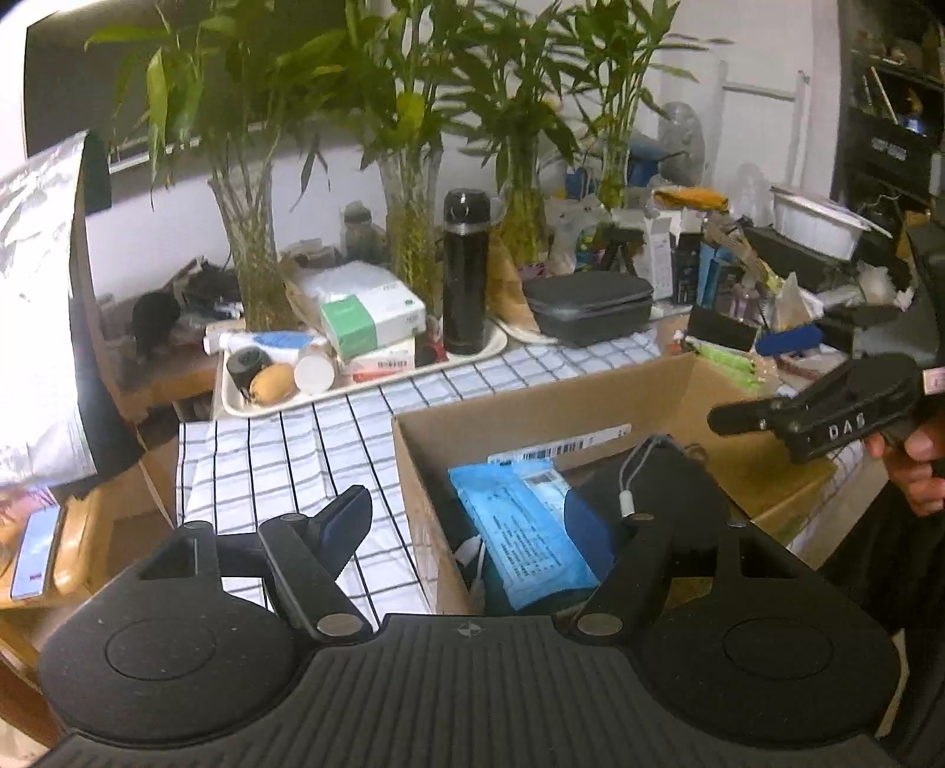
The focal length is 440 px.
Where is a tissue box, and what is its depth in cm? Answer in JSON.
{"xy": [372, 319], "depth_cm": 57.9}
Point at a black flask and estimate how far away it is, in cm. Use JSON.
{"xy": [466, 272], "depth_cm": 59.4}
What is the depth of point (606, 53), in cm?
64.6
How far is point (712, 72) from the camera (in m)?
1.012
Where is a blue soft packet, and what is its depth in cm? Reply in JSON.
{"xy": [520, 526], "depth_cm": 25.5}
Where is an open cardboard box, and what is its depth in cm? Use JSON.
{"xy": [413, 472], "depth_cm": 23.7}
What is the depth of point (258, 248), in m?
0.594
